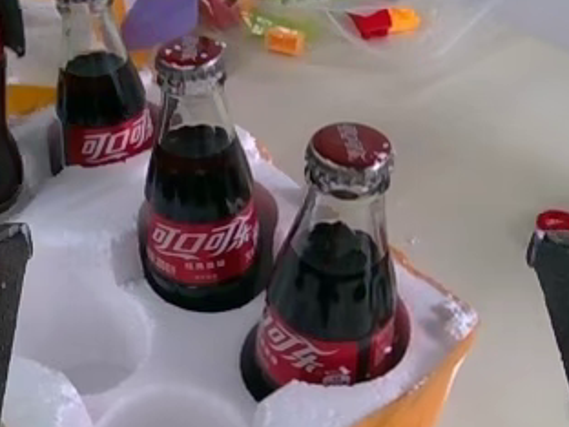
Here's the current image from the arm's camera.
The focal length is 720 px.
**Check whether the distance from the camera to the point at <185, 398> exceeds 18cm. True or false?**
True.

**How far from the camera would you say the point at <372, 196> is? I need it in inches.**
Roughly 9.2in.

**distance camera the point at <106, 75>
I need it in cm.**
Roughly 34.7cm.

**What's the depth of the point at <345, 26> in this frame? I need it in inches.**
Roughly 24.3in.

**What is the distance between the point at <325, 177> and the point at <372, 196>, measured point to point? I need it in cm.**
Roughly 1.6cm.

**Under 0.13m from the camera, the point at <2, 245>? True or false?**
True.

